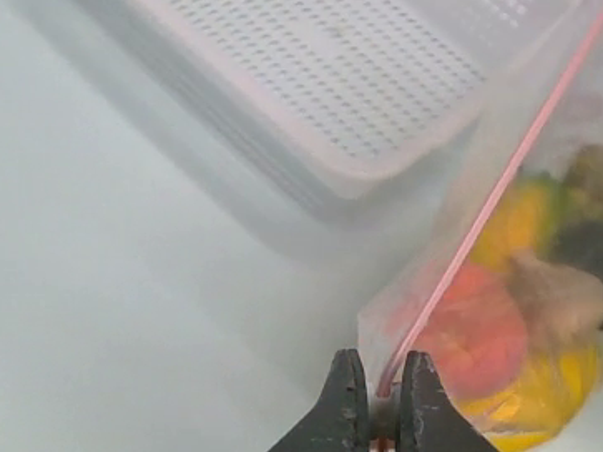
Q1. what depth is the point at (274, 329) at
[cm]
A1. About 45.5 cm.

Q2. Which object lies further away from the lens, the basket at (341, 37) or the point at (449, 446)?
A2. The basket at (341, 37).

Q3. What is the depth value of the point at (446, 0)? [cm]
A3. About 58.7 cm.

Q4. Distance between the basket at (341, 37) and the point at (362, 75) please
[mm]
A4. About 45 mm.

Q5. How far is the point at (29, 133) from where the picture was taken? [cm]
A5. About 52.8 cm.

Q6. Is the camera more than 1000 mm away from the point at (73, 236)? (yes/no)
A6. No.

